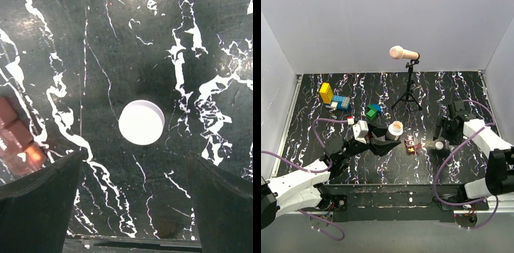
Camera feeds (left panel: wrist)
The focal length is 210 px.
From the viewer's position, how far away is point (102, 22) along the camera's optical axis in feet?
0.50

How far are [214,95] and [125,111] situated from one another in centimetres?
7.3

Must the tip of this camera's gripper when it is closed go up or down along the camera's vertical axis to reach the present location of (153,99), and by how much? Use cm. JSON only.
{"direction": "up", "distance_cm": 4.5}

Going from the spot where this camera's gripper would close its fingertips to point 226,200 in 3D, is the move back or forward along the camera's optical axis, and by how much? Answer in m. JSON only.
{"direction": "back", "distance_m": 0.069}

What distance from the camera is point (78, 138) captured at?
0.22 metres

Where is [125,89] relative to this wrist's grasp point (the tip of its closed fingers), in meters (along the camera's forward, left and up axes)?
(0.028, 0.005, 0.053)

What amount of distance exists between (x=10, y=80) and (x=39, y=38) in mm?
55

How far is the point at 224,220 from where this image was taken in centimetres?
8.1

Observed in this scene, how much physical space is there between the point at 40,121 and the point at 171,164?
0.468ft

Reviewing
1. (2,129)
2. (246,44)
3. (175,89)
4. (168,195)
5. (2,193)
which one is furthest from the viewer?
(168,195)

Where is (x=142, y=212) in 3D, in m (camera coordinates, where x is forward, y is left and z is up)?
(0.260, -0.020, -0.109)

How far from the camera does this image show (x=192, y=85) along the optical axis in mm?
162

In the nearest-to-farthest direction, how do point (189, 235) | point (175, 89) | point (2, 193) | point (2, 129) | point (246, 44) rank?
1. point (2, 193)
2. point (246, 44)
3. point (175, 89)
4. point (2, 129)
5. point (189, 235)

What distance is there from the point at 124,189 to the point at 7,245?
0.18 metres

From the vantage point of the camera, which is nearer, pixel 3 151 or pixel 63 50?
pixel 63 50

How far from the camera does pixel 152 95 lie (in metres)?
0.17

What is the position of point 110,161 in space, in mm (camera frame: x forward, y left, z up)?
(225, 17, -38)

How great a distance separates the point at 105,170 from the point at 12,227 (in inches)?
6.64

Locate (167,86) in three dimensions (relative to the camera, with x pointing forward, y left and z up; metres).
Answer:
(0.167, -0.034, 0.032)

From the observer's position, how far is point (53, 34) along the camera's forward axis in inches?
6.57

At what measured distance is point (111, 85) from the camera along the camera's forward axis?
178 millimetres

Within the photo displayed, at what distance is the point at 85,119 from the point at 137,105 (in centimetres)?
5.9

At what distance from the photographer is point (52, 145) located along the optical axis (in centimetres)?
23.3

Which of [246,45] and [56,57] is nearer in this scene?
[246,45]

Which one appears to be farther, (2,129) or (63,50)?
(2,129)

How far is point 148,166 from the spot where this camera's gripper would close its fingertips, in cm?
7.3

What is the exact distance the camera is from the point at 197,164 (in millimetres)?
115
